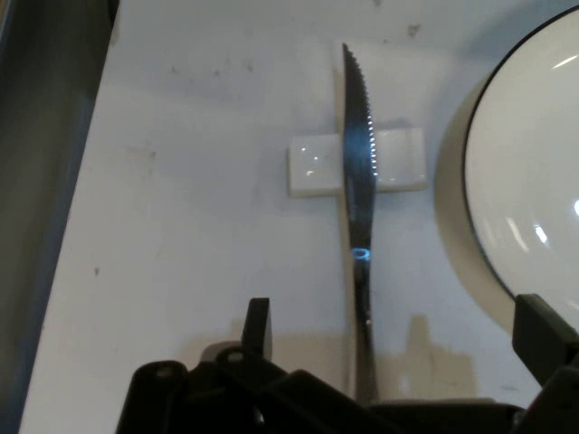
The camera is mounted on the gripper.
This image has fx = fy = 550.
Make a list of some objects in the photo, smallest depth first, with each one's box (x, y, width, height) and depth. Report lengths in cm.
white plate: [464, 8, 115, 319], 29.0 cm
silver serrated knife: [343, 44, 34, 360], 29.5 cm

